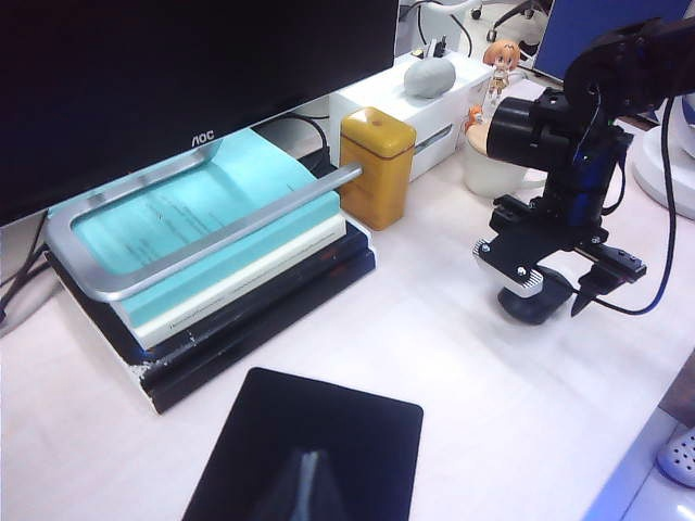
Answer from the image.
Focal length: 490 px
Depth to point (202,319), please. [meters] 0.483 m
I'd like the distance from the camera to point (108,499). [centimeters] 41.0 cm
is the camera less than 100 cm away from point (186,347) Yes
